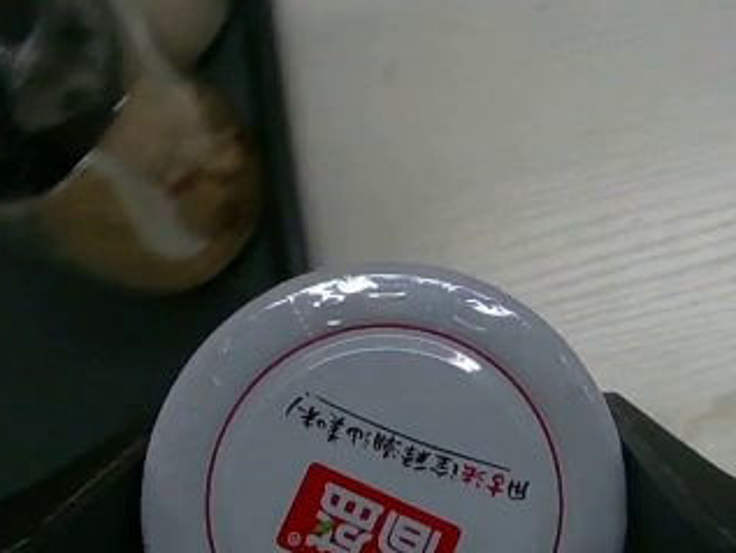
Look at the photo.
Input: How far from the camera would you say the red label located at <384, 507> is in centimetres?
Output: around 11.1 centimeters
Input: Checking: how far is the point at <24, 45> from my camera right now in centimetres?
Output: around 17.8 centimeters
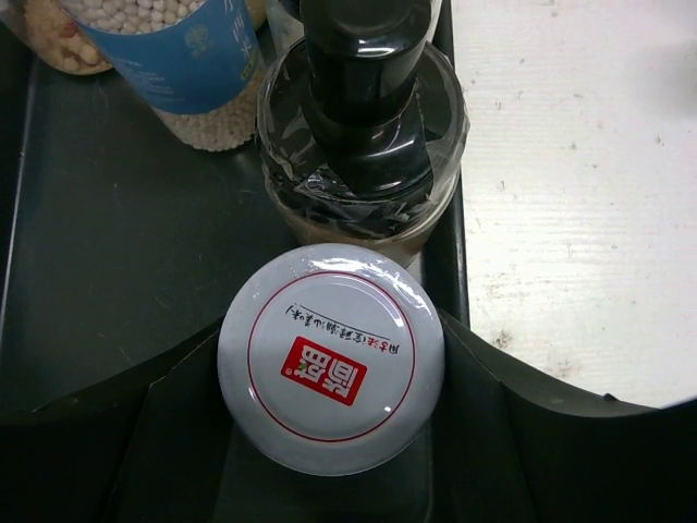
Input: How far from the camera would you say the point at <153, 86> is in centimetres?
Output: around 16.2 centimeters
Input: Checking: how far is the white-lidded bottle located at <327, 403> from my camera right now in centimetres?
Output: around 10.8 centimeters
